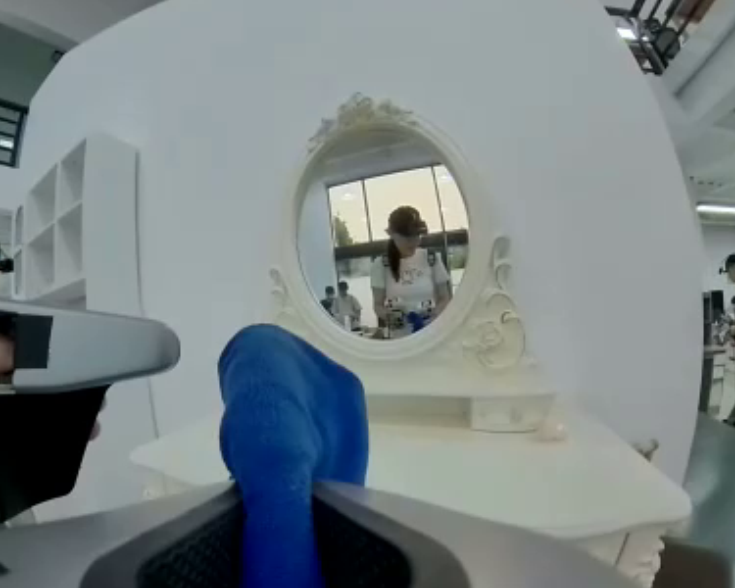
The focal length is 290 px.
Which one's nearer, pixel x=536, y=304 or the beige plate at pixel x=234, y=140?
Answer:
I can't spot any beige plate.
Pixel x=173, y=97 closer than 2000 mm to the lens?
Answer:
yes
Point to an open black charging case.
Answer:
I can't answer that: there isn't an open black charging case in the photo.
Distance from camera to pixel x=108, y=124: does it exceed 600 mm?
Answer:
yes
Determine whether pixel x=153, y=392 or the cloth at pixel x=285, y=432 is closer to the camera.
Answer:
Looking at pixel x=153, y=392 and the cloth at pixel x=285, y=432, what sits nearer the lens is the cloth at pixel x=285, y=432.
